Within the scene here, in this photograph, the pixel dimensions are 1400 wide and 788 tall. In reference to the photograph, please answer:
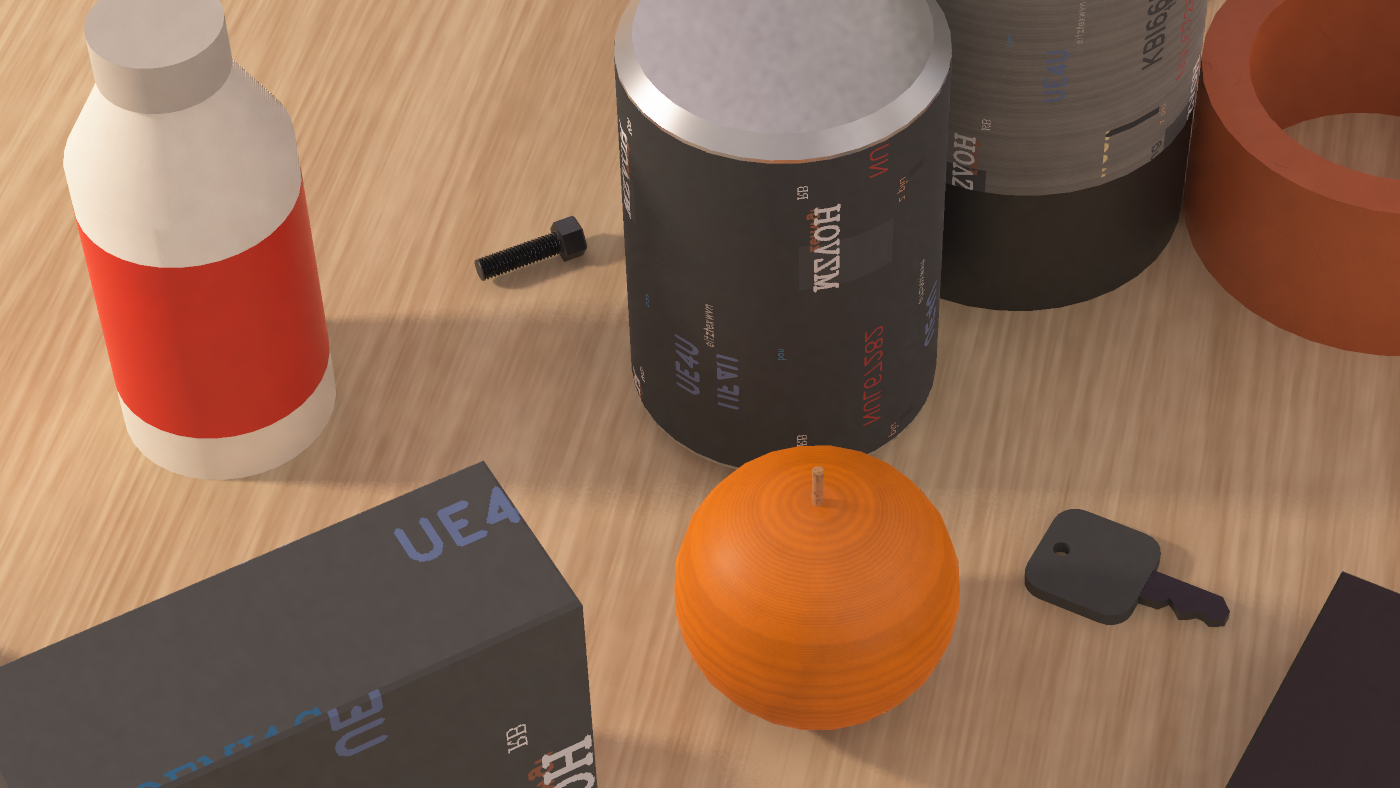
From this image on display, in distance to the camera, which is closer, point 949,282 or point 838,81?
point 838,81

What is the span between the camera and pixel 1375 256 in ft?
2.40

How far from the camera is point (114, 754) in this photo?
478 mm

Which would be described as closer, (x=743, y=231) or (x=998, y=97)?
(x=743, y=231)

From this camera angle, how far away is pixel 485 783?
0.52 metres

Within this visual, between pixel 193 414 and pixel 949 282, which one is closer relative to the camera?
pixel 193 414

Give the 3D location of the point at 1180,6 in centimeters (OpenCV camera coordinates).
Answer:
(11.1, -8.9, 71.5)

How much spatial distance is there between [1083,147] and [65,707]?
1.078 feet

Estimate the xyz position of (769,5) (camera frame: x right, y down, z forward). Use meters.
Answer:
(0.015, -0.085, 0.682)

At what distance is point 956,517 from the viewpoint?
0.72 metres

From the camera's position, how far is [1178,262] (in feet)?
2.56

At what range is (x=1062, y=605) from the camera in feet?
2.31

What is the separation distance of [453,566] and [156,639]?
0.160 ft

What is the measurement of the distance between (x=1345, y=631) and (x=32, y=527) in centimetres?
30.3

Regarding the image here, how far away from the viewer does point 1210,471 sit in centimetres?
73.3

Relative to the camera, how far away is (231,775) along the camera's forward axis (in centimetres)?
48.0
